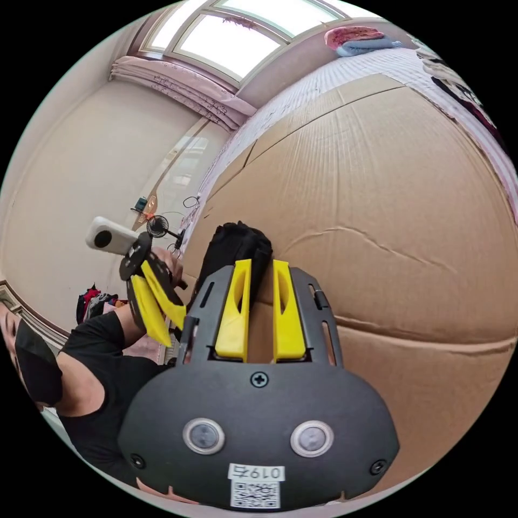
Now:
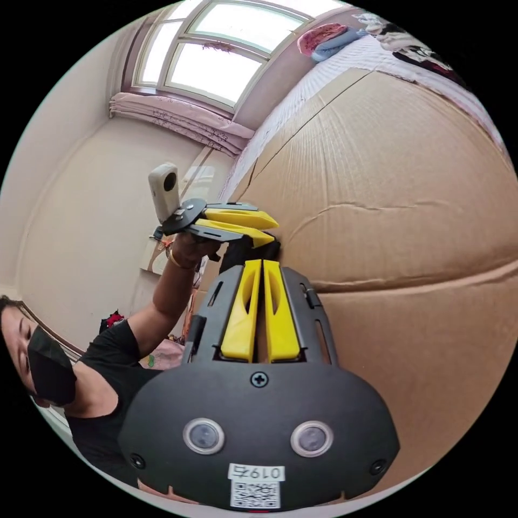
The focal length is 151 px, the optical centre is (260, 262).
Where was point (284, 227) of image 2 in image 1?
[281, 232]
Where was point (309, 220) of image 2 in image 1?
[312, 235]
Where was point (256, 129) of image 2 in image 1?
[259, 107]
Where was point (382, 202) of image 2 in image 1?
[395, 244]
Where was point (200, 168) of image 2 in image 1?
[193, 139]
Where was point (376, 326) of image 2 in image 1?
[362, 363]
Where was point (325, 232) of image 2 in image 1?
[328, 255]
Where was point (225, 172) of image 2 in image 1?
[218, 147]
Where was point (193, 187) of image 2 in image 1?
[183, 158]
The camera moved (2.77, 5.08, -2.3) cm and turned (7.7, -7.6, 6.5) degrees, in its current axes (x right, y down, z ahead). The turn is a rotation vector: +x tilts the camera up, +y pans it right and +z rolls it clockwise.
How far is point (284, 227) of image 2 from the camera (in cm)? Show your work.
In image 1: (281, 232)
Lens distortion: small
Corrected for the turn = (281, 232) rotated by (-7.7, 7.6, -6.5) degrees = (299, 249)
Shift in y = 249 − 227 = 22 px
Pixels from centre = 249 − 262 = -13 px
Depth = (focal length × move down − pixels from centre × move ahead) / shift = (151 × 5.08 − (-13) × (-2.3)) / 22 = (767.08 − 29.9) / 22 = 737.18 / 22 = 33.5 cm
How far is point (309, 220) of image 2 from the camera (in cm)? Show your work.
In image 1: (312, 235)
Lens distortion: small
Corrected for the turn = (312, 235) rotated by (-7.7, 7.6, -6.5) degrees = (332, 248)
Shift in y = 248 − 220 = 28 px
Pixels from centre = 248 − 262 = -14 px
Depth = (focal length × move down − pixels from centre × move ahead) / shift = (151 × 5.08 − (-14) × (-2.3)) / 28 = (767.08 − 32.2) / 28 = 734.88 / 28 = 26.2 cm
